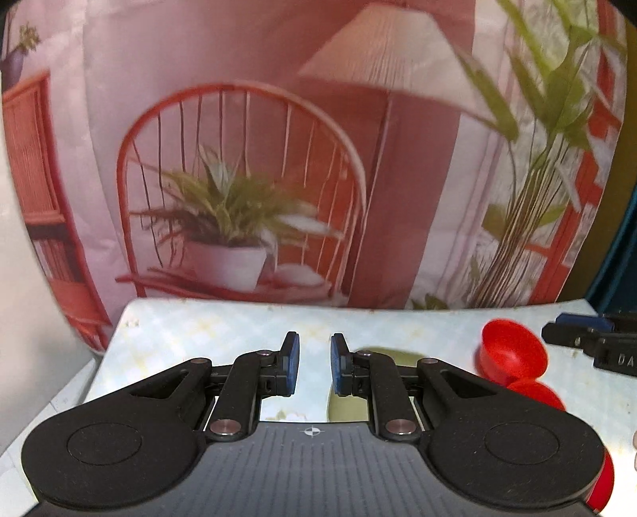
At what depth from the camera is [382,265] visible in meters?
0.466

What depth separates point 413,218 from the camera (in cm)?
41.6

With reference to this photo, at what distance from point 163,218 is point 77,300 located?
388mm

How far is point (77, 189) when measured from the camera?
39.5 cm

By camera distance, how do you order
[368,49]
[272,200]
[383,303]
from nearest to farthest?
[368,49] → [272,200] → [383,303]

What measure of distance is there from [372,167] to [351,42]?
0.559 feet

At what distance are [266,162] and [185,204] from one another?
142mm

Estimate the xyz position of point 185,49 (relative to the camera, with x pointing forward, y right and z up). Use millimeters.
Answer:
(282, -163, 283)

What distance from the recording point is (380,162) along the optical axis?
368mm

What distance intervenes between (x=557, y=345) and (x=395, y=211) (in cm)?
37.5

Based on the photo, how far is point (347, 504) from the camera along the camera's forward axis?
3.9 centimetres

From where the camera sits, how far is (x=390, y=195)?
39.7 cm

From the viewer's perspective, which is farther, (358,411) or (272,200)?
(272,200)

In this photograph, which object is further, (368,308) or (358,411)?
(368,308)

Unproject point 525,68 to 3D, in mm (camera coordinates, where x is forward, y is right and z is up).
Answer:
(259, 300, 278)

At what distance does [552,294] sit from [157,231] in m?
0.768

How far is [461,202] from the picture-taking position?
39.1 centimetres

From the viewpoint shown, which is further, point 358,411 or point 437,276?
point 437,276

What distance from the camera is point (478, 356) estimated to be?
357 millimetres

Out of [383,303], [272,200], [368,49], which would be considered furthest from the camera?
[383,303]

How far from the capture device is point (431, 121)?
12.97 inches

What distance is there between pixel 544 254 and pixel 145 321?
0.678 metres

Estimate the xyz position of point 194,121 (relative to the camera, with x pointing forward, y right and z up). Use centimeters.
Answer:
(34.4, -15.6, 19.6)
